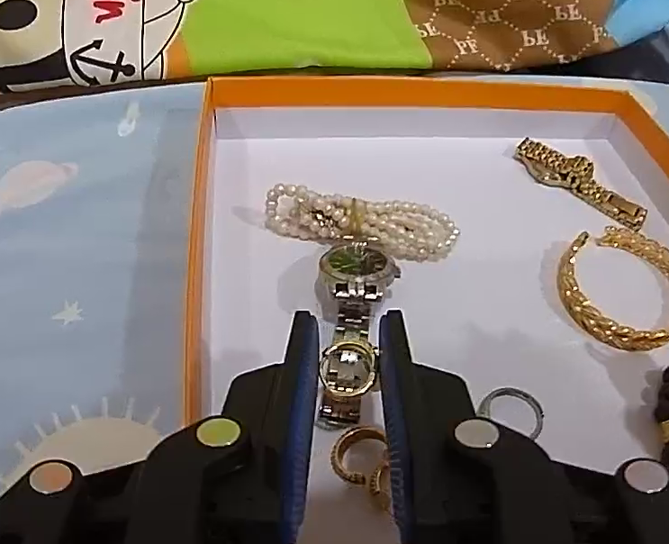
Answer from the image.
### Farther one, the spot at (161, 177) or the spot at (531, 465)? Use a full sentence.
Of the spot at (161, 177) and the spot at (531, 465), the one sitting further away is the spot at (161, 177).

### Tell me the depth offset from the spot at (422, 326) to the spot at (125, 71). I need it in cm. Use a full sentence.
With the spot at (422, 326) set to zero depth, the spot at (125, 71) sits at 9.4cm.

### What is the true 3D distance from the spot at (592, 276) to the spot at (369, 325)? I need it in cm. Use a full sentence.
The direct distance between the spot at (592, 276) and the spot at (369, 325) works out to 9.3cm.

